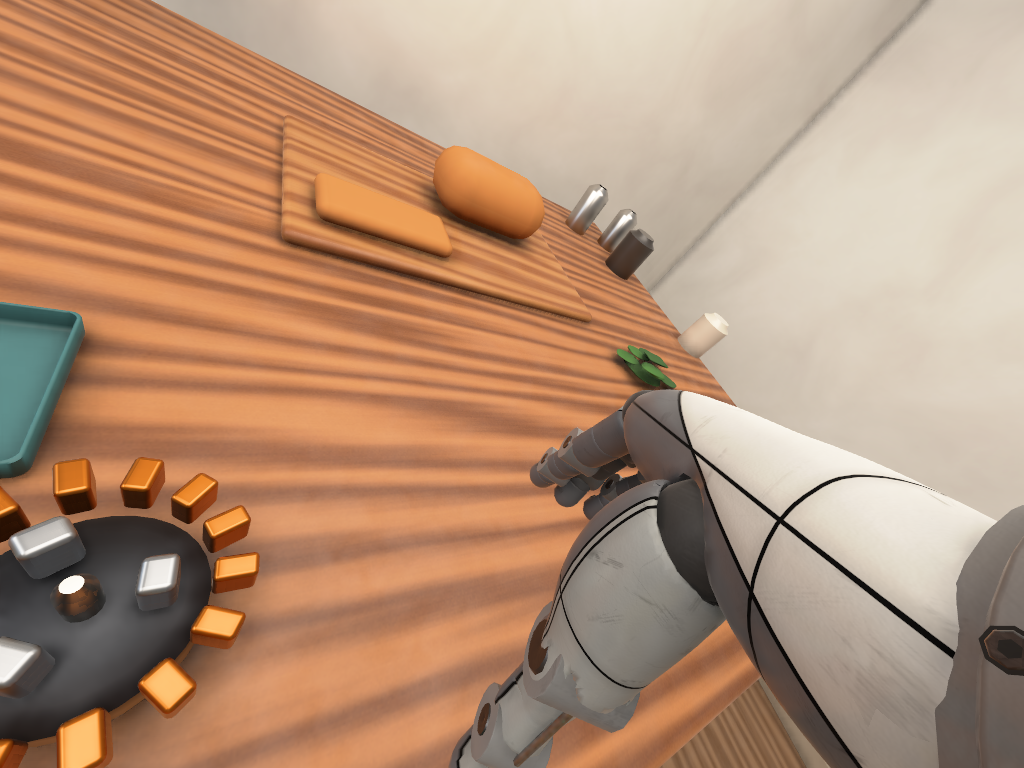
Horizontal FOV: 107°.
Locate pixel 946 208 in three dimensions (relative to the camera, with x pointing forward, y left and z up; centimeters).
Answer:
(134.5, -153.1, 61.8)

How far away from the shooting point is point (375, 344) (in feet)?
1.624

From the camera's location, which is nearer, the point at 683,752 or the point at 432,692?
the point at 432,692

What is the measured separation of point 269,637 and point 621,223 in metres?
1.395

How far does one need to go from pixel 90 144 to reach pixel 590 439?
68.9cm

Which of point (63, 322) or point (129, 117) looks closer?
point (63, 322)

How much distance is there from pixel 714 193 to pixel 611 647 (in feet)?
7.337

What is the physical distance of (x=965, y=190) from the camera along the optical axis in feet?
4.307

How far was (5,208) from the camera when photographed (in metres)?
0.358

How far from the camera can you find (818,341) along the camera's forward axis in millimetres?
1606

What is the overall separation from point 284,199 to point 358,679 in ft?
1.974

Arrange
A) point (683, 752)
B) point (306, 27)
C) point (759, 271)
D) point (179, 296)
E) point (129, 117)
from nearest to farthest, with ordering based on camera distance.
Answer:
point (179, 296) → point (129, 117) → point (306, 27) → point (683, 752) → point (759, 271)

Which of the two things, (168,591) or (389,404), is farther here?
(389,404)

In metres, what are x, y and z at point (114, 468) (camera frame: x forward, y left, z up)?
(0.280, 0.292, -0.062)

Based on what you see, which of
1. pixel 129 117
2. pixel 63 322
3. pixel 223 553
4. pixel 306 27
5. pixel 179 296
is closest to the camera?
pixel 223 553

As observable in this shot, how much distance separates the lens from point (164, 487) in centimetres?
28.9

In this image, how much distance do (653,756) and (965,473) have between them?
1.640m

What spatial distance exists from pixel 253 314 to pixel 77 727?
362 millimetres

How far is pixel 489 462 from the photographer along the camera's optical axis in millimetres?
470

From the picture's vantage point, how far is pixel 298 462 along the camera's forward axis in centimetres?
35.1

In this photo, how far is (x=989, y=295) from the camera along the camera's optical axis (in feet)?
4.104

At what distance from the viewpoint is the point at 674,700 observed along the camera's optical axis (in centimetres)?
39.8

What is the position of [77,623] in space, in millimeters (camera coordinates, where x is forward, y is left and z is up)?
(195, 222, -122)
